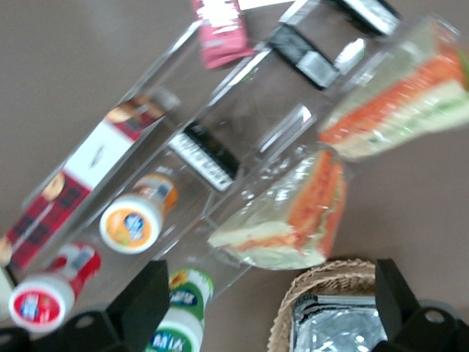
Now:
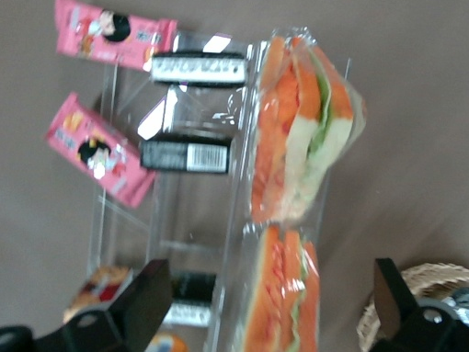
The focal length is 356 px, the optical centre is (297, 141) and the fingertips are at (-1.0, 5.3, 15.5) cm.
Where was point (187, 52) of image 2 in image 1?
out of view
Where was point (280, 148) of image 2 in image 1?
[409, 95]
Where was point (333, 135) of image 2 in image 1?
[464, 109]
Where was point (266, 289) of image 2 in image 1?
[312, 187]
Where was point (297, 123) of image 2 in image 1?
[451, 84]
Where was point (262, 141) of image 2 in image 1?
[404, 80]
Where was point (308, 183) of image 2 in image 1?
[398, 134]
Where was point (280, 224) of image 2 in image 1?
[336, 153]
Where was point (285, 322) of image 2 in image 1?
[316, 217]
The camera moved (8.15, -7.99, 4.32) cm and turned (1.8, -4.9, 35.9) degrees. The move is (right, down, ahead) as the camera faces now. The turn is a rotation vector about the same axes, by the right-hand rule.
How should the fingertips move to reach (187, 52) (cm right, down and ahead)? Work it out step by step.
Match in image 1: out of view, so can't triangulate
Depth ~ 28.4 cm
Right of the camera = (x - centre x) * depth / focal length = (187 - 297) * 28.4 / 356 = -8.8 cm
Down from the camera = (y - centre y) * depth / focal length = (52 - 141) * 28.4 / 356 = -7.1 cm
Offset = (right, down, depth) - fingertips = (-8.8, -7.1, 28.4) - (-1.0, 5.3, 15.5) = (-7.8, -12.4, 12.9) cm
Between the fingers? no
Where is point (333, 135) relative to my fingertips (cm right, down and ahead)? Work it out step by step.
Match in image 1: (464, 109)
Lens distortion: small
With the camera's turn undone = (464, 109) rotated by (-1.8, 4.9, -35.9) degrees = (450, 14)
Shift in y = 14 - 135 = -121 px
Pixels from centre = 14 - 141 = -127 px
Depth = (focal length * move down - pixels from centre * move ahead) / shift = (356 * (-7.99) - (-127) * 4.32) / (-121) = (-2844.44 - (-548.64)) / (-121) = -2295.8 / (-121) = 19.0 cm
Right of the camera = (x - centre x) * depth / focal length = (333 - 297) * 19.0 / 356 = 1.9 cm
Down from the camera = (y - centre y) * depth / focal length = (135 - 141) * 19.0 / 356 = -0.3 cm
Offset = (right, down, depth) - fingertips = (1.9, -0.3, 19.0) - (-1.0, 5.3, 15.5) = (2.9, -5.6, 3.5) cm
Between the fingers? no
